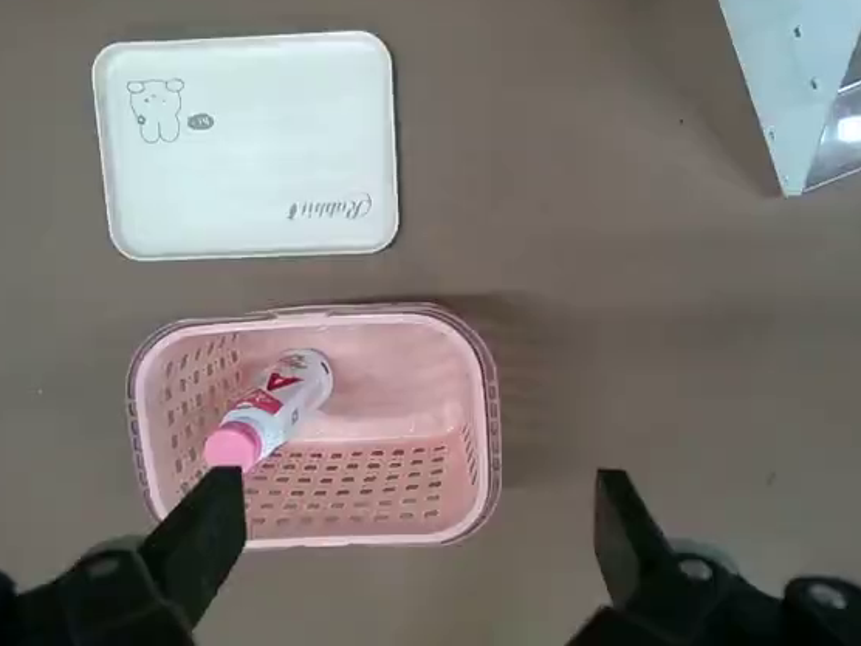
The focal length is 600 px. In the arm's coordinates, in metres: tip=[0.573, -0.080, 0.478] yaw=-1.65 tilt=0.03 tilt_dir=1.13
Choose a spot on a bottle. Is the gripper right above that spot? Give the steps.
Bottle: pixel (291, 389)
Going straight down, the gripper lands at: (466, 277)
Gap right in the image ~ -0.154 m
Gap up in the image ~ -0.090 m
Image right, in the arm's axes = (cos(yaw), sin(yaw)) = (cos(-1.65), sin(-1.65)) = (-0.079, -0.997)
Image up, in the arm's axes = (-sin(yaw), cos(yaw)) = (0.997, -0.079)
Move = gap right * image right + gap up * image up = -0.154 * (-0.079, -0.997) + (-0.090) * (0.997, -0.079) = (-0.078, 0.161) m
New position = tip + move = (0.573, -0.080) + (-0.078, 0.161) = (0.495, 0.081) m
Length of the move = sqrt((-0.078)**2 + 0.161**2) = 0.179 m
Lined up (within 0.02 m)? 0.179 >= 0.02, so no
